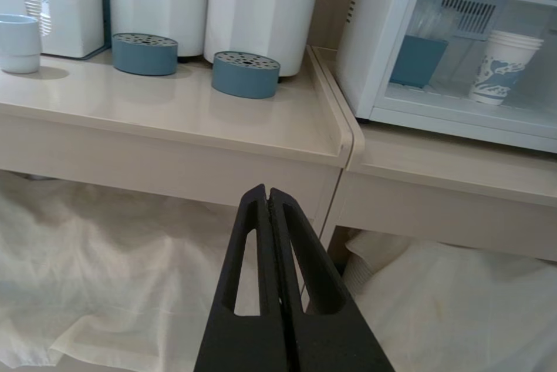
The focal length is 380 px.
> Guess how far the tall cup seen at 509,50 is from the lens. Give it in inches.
Roughly 22.6in from the viewpoint.
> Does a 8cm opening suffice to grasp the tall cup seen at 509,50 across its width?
Yes.
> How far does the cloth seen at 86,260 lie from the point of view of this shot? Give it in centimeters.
It's about 76.9cm away.
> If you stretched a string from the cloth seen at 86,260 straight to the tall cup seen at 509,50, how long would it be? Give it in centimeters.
Looks like 81.4cm.
